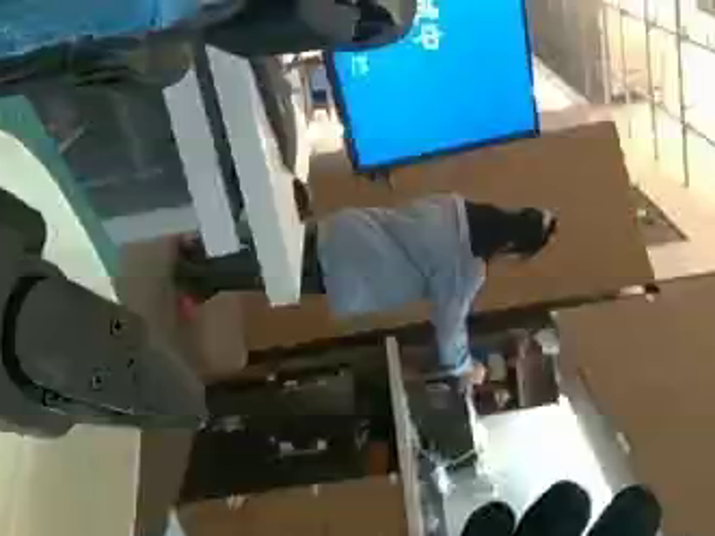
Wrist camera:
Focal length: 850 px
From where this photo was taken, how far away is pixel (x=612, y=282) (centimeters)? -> 367.8 centimeters
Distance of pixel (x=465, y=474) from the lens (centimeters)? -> 313.0 centimeters
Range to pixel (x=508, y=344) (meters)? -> 3.536 meters
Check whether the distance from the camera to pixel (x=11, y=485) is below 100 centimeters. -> yes
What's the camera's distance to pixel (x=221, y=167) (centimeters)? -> 144.4 centimeters
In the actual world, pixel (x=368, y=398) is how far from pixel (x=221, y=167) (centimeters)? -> 188.3 centimeters
